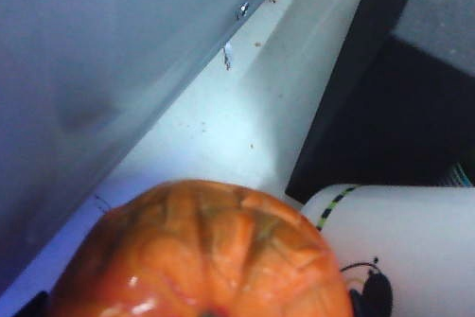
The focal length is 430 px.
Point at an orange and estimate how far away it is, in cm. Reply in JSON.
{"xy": [203, 272], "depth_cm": 8.3}
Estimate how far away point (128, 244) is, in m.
0.085
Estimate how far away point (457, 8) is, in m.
0.117
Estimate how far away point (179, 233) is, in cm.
8.6
